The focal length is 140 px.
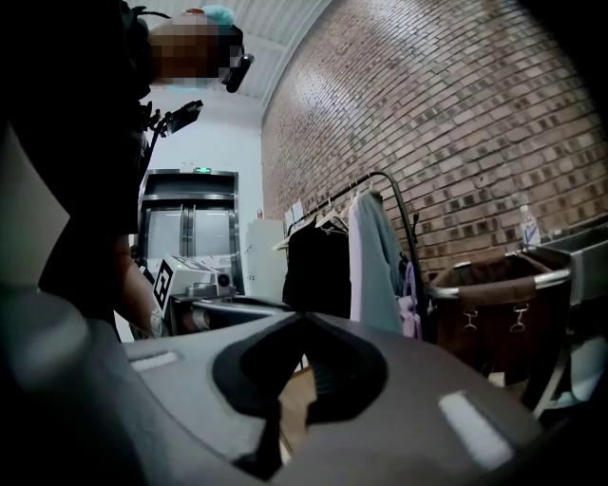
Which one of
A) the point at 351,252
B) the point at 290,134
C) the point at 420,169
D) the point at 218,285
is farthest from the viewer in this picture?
the point at 290,134

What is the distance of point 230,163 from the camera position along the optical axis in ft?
8.669

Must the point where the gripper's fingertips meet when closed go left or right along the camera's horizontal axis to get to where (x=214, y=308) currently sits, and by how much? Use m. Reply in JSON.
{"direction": "left", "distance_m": 0.085}

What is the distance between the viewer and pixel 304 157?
147.2 cm

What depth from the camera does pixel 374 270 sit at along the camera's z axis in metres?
0.365

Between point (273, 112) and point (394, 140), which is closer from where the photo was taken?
point (394, 140)

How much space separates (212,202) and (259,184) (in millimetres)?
1041

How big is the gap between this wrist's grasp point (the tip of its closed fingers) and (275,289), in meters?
1.850

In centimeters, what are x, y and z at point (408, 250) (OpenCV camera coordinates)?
(54.1, 4.1, 66.6)

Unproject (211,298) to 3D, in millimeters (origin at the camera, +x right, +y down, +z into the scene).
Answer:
(-117, 70, 154)

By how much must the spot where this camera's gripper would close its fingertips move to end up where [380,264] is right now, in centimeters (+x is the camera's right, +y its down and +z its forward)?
(20.8, 0.6, 25.1)

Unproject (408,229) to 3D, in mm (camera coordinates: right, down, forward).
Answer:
(381, -49, 468)

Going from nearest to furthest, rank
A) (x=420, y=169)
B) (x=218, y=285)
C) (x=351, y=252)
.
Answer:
1. (x=218, y=285)
2. (x=351, y=252)
3. (x=420, y=169)

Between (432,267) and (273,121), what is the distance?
337.2 cm

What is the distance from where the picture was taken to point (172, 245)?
6.791 ft

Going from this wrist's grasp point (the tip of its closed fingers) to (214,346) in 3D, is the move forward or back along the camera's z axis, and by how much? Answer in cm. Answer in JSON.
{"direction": "back", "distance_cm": 5.7}

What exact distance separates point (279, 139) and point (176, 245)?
2614 millimetres

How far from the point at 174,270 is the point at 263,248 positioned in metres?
1.781

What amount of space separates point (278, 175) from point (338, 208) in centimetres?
146.7

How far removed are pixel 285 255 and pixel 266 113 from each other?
3.623 m

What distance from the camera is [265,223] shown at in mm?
1930

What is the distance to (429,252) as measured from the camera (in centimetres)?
56.4

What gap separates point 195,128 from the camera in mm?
2378

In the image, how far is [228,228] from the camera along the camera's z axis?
259.8cm

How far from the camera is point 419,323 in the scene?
379 millimetres

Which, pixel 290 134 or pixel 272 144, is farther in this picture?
pixel 272 144
